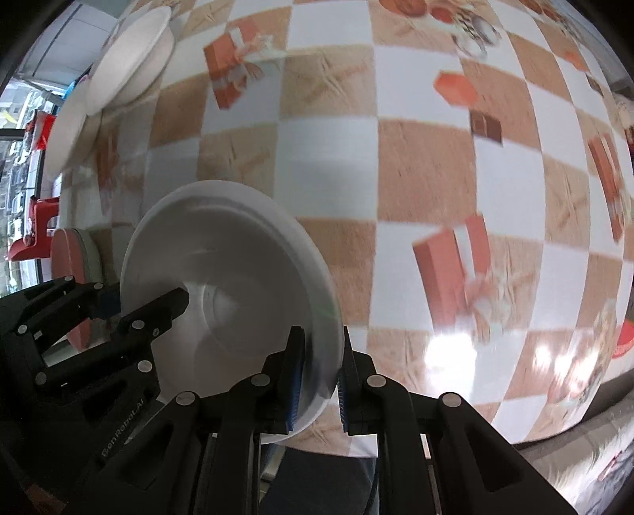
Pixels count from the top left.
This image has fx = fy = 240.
Prompt: Roughly how far is the surface at (365,294) from the surface at (212,218) in the actual scene?
Response: around 9.8 cm

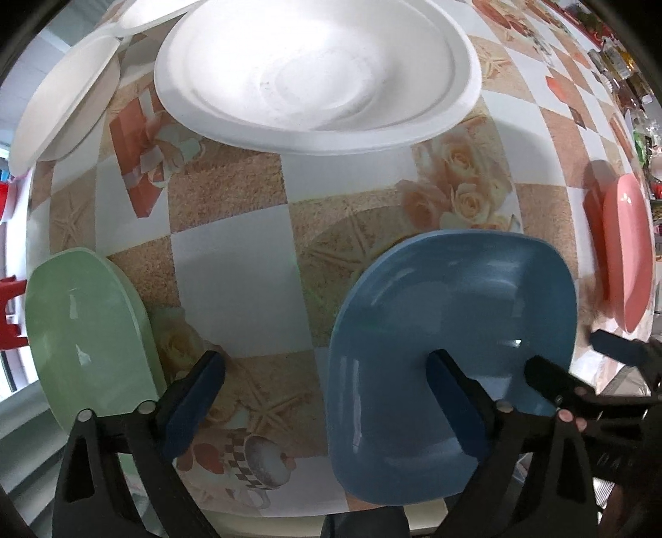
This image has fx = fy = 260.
Prompt: Roughly how far is the surface at (322,311) from the surface at (109,320) in the actual scene?
Response: around 10.3 cm

